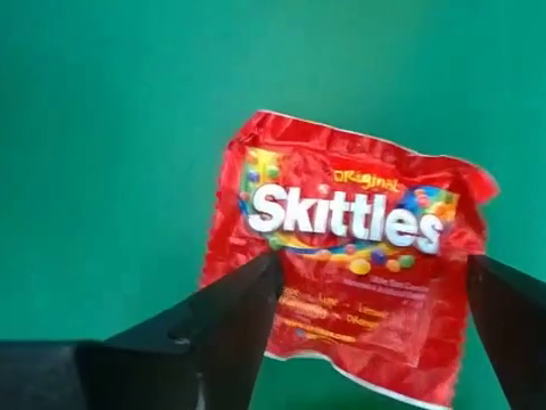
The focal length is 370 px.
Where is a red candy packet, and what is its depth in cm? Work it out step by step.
Position in the image: (333, 197)
Opposite edges: (318, 357), (373, 137)
Size in the image = √((373 − 318)² + (357 − 137)²) = 227 px
Real size ≈ 6.7 cm
Distance from the camera = focal length × real size ÷ size in the image = 370 × 6.7 ÷ 227 = 10.9 cm
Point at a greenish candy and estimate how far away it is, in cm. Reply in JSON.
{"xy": [406, 260], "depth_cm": 10.6}
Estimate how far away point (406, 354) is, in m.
0.108
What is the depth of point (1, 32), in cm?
11.1
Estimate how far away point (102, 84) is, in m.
0.113
